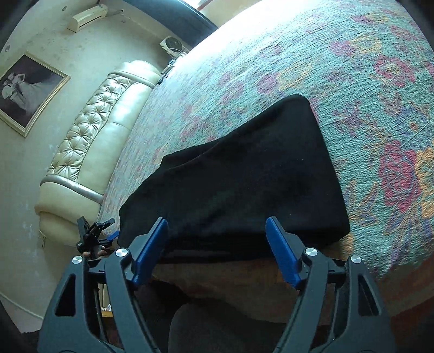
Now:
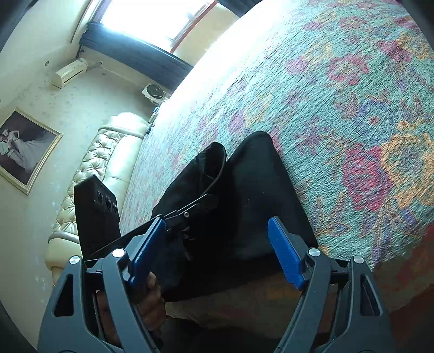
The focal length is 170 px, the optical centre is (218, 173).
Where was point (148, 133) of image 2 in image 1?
[159, 83]
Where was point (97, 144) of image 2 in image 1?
[104, 88]
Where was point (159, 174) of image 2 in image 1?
[166, 123]
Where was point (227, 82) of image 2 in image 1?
[260, 45]
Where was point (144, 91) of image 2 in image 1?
[162, 43]
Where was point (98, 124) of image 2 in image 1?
[109, 69]
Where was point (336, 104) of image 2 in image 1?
[380, 97]
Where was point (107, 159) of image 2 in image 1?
[112, 104]
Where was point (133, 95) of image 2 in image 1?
[149, 45]
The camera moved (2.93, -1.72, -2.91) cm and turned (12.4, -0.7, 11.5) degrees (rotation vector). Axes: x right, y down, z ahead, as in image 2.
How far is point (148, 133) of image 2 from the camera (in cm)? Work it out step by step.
In image 1: (159, 83)
Lens distortion: too large to triangulate
Depth by eye ≈ 174.7 cm
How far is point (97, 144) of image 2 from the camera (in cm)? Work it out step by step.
In image 1: (104, 88)
Lens distortion: too large to triangulate
Depth by eye ≈ 149.8 cm
